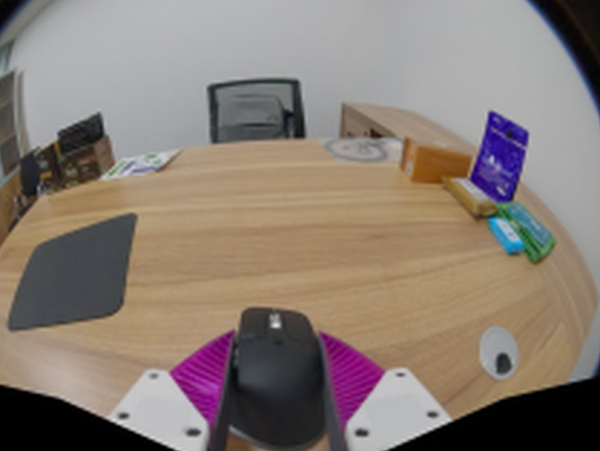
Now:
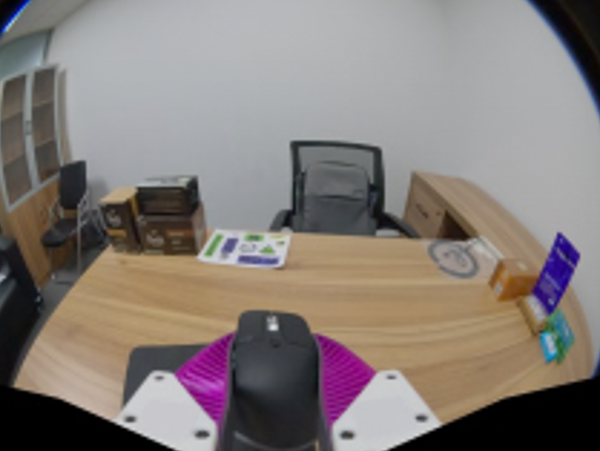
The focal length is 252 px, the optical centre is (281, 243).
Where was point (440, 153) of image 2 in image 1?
[378, 90]
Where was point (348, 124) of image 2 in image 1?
[277, 70]
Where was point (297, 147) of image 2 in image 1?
[213, 90]
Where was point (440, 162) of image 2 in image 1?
[379, 98]
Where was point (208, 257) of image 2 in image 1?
[109, 176]
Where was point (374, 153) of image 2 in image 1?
[291, 85]
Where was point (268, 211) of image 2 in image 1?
hidden
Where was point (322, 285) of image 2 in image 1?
[192, 174]
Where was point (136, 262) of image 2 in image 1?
[58, 196]
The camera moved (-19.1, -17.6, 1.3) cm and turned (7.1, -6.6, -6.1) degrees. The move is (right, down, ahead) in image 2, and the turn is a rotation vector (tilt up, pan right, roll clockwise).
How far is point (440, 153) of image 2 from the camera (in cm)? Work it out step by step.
In image 1: (378, 90)
Lens distortion: too large to triangulate
Estimated depth ≈ 150.8 cm
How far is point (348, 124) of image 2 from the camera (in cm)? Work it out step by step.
In image 1: (277, 70)
Lens distortion: too large to triangulate
Estimated depth ≈ 150.6 cm
